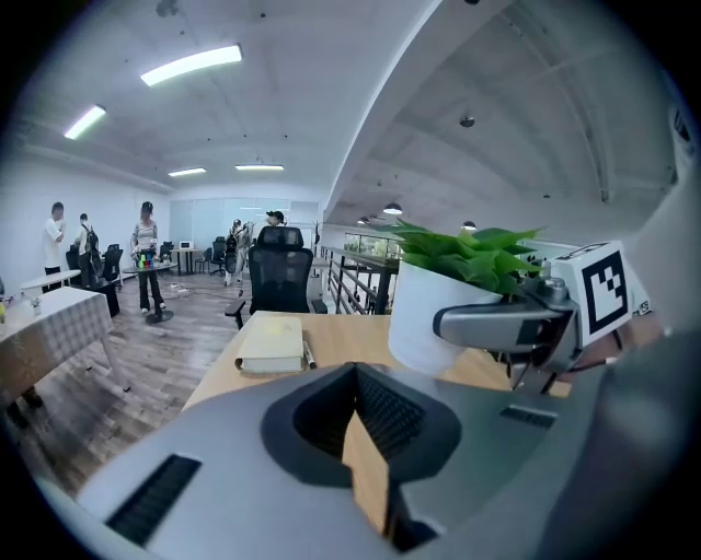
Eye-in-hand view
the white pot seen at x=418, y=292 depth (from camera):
0.13m
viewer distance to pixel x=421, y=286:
0.13m
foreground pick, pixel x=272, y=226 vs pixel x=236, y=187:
Pixel x=272, y=226
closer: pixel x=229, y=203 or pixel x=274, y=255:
Pixel x=274, y=255
